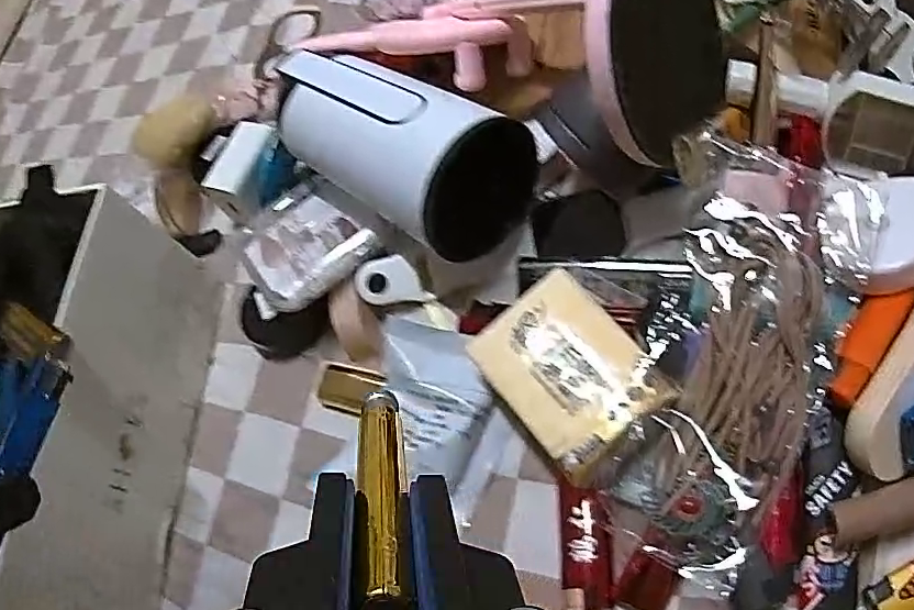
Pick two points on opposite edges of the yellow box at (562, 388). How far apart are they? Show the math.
Physical span ≈ 5.3 cm
Opposite edges: (522, 426), (625, 332)
Span in pixels = √((625 - 522)² + (426 - 332)²) = 139 px
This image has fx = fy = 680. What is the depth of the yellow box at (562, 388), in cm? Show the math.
Depth = focal length · physical span / span in pixels = 680 · 5.3 / 139 = 25.9 cm
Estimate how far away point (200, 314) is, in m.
0.383
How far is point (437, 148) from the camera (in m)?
0.257
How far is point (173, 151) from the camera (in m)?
0.424
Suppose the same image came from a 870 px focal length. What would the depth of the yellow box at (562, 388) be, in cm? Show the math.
Depth = focal length · physical span / span in pixels = 870 · 5.3 / 139 = 33.2 cm
